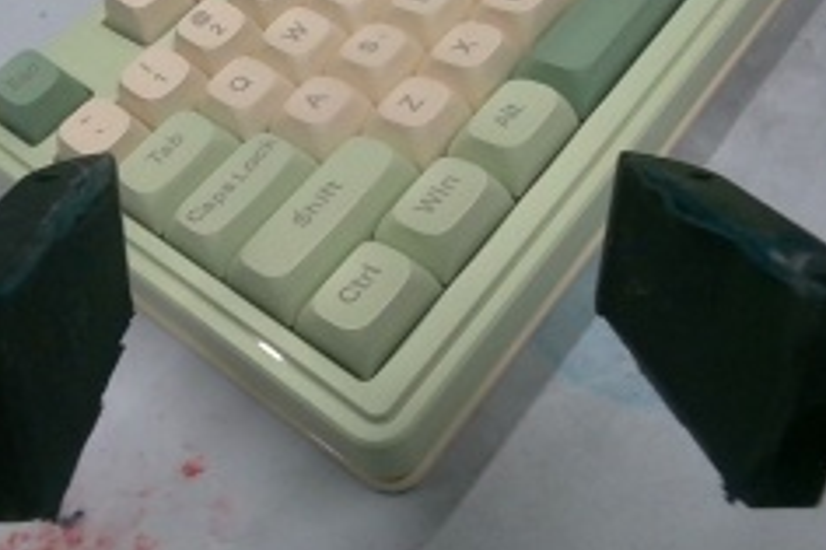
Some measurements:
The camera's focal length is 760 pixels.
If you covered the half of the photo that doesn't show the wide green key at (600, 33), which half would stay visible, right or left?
right
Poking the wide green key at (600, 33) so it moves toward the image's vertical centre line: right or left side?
right
